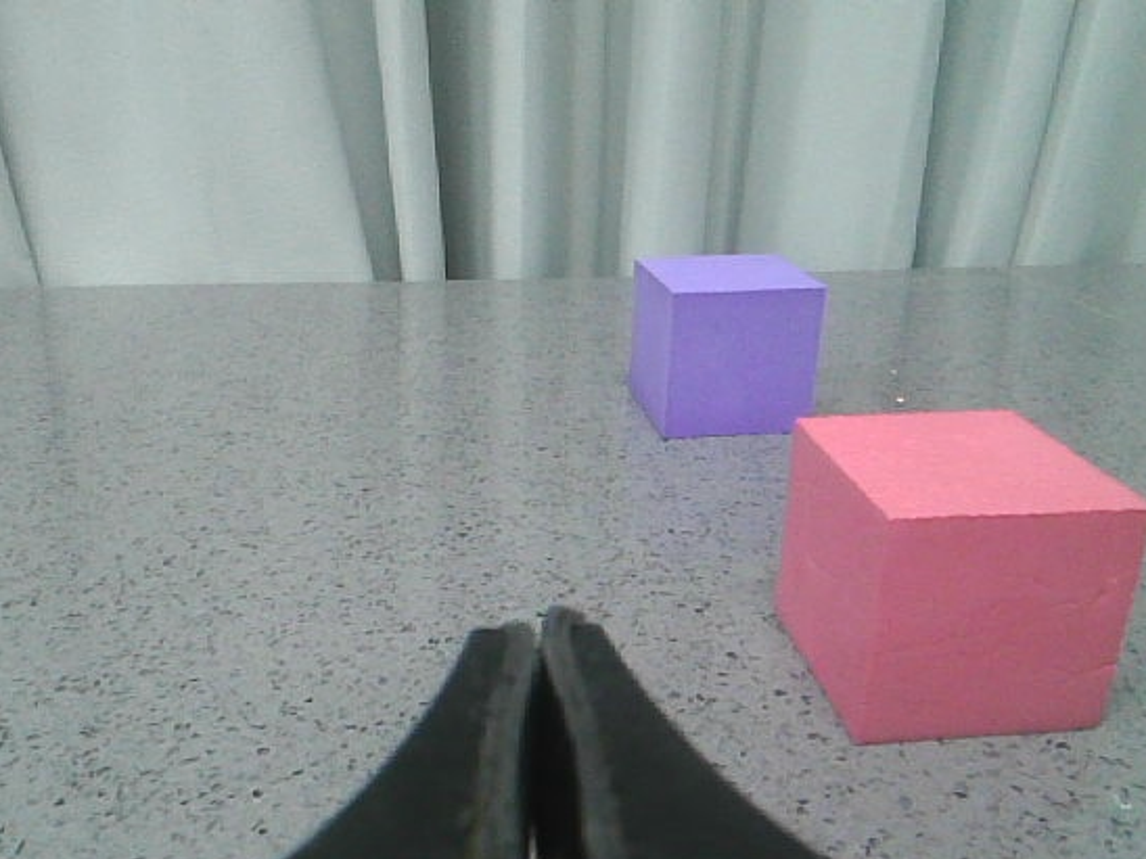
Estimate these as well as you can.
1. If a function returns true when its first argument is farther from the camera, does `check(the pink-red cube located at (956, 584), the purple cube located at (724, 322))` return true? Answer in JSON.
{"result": "no"}
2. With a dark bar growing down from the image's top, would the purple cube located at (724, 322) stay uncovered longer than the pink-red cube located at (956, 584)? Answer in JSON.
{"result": "no"}
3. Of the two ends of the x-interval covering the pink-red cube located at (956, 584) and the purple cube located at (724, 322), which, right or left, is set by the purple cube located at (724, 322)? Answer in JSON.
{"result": "left"}
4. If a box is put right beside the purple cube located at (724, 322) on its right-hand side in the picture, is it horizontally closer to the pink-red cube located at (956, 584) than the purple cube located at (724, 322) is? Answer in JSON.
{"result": "yes"}
